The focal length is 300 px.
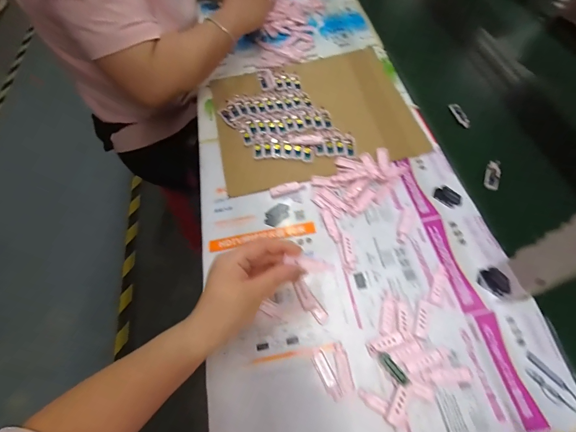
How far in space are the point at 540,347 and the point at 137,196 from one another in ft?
4.933

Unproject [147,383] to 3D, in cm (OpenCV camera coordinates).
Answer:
(-13.3, 15.9, 28.6)

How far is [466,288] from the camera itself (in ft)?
1.229

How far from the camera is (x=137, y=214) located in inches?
53.53

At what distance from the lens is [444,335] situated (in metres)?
0.355

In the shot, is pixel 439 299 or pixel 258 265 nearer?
pixel 258 265

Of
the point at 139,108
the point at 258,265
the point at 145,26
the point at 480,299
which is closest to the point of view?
the point at 258,265

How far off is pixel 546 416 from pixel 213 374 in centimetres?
36.2

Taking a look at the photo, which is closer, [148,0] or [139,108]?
[148,0]

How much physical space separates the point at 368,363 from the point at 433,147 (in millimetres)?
357

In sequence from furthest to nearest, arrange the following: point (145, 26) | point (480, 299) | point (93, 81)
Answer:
1. point (93, 81)
2. point (145, 26)
3. point (480, 299)

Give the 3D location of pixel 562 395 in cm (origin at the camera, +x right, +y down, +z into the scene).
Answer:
(29.6, 19.3, 31.5)

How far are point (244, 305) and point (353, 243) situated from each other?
7.65 inches

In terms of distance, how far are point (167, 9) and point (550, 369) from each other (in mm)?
830

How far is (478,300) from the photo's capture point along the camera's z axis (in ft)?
1.199

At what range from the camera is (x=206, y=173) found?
502 mm

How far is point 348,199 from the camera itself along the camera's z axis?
17.70 inches

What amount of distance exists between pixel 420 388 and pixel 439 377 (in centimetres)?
2.7

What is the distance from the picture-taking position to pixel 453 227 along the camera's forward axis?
418 millimetres

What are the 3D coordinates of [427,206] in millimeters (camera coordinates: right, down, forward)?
(207, -13, 442)

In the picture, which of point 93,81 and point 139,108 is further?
point 139,108

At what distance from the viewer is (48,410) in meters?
0.283

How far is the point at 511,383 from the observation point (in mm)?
323
